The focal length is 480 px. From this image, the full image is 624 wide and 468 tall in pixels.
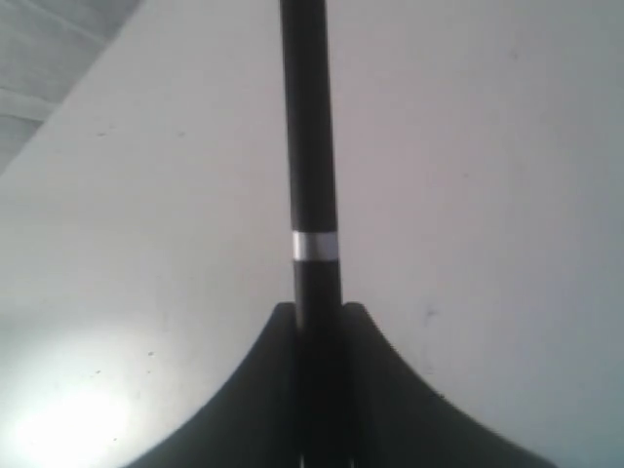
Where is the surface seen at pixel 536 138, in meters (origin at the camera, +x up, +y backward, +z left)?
(0.029, -0.191, -0.089)

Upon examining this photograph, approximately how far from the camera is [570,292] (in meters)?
0.180

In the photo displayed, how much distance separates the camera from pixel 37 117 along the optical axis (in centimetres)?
68.5

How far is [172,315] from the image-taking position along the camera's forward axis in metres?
0.339

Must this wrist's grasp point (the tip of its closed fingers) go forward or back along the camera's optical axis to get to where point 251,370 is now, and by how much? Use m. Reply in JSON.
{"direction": "back", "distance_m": 0.031}

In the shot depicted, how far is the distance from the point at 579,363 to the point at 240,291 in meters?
0.186

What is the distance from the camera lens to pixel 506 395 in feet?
0.627

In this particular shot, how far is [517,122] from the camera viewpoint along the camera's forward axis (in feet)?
0.643

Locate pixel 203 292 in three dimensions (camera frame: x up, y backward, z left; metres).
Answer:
(-0.052, -0.319, 0.072)

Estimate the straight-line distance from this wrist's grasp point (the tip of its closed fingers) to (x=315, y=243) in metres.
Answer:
0.035

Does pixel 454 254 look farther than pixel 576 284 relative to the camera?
Yes

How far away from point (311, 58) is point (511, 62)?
13.2 centimetres

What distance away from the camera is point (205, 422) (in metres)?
0.073

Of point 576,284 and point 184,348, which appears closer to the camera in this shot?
point 576,284

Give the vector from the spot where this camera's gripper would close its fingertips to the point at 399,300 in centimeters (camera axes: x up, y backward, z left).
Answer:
(-0.7, -10.5, -4.0)

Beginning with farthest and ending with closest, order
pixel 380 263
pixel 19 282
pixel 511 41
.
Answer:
1. pixel 19 282
2. pixel 380 263
3. pixel 511 41

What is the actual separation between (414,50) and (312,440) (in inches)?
7.39

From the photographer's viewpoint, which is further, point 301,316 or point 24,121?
point 24,121

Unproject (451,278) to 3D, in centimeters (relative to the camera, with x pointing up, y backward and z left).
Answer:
(-2.8, -20.9, -6.1)

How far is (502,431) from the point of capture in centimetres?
19.1

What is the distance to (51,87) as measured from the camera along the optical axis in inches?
24.76

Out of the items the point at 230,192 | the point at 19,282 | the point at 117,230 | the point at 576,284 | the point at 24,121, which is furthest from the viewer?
the point at 24,121

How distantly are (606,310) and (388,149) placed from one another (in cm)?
11.3

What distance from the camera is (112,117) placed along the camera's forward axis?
423 mm

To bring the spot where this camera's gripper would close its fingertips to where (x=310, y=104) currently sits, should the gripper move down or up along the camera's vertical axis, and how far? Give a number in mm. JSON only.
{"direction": "up", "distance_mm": 56}

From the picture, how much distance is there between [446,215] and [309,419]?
0.138 m

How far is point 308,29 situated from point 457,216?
0.133 meters
